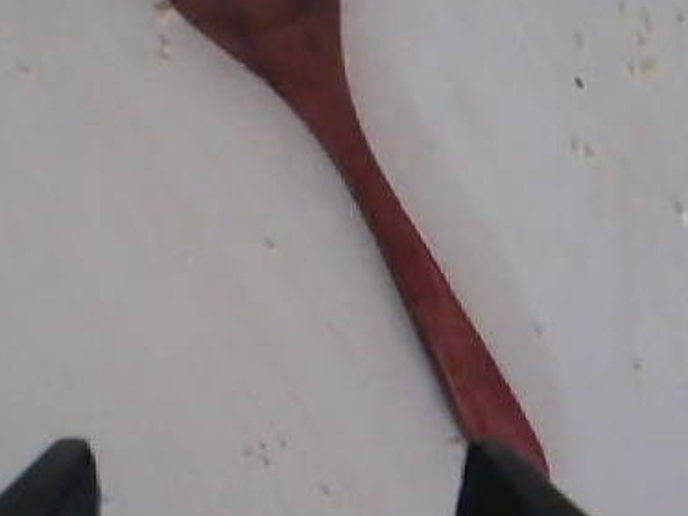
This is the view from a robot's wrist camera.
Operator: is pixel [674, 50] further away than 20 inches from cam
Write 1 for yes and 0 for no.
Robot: 0
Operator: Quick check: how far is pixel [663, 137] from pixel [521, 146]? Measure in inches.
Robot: 1.3 inches
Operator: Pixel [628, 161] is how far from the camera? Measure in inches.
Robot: 8.7 inches
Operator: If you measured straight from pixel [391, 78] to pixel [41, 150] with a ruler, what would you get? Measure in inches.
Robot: 3.2 inches
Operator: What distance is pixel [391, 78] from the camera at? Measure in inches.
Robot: 8.3 inches
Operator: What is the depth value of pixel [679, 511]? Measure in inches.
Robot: 9.3 inches
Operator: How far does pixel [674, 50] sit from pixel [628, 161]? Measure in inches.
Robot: 1.1 inches
